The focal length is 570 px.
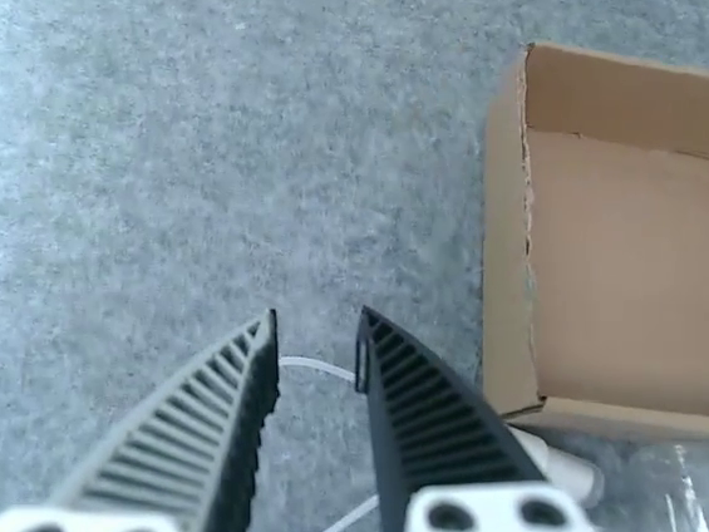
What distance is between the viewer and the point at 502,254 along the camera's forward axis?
0.242m

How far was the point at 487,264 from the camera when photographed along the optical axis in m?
0.253

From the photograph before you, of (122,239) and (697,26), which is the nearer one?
(122,239)

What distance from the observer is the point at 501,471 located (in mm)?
86

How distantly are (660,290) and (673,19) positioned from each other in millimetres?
173

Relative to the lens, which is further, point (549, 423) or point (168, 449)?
point (549, 423)

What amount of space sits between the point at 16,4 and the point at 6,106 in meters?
0.058

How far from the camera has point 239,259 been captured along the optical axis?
23.0cm

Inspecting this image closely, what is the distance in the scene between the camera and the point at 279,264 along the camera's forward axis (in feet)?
0.759

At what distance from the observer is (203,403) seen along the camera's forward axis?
102 millimetres

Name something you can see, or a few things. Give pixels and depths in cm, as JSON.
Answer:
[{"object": "box", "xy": [505, 249], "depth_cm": 24.0}, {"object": "thin white spray tube", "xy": [300, 361], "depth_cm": 21.9}]

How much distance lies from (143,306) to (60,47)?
0.130 m

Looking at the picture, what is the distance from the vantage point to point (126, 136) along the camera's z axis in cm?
24.2

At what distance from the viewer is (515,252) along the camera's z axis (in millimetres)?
232

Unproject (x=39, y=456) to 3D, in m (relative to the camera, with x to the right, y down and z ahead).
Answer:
(-0.112, 0.067, 0.199)

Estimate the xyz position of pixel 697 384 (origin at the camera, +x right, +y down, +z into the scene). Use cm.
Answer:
(15.1, 5.2, 25.3)

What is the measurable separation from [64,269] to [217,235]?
60mm
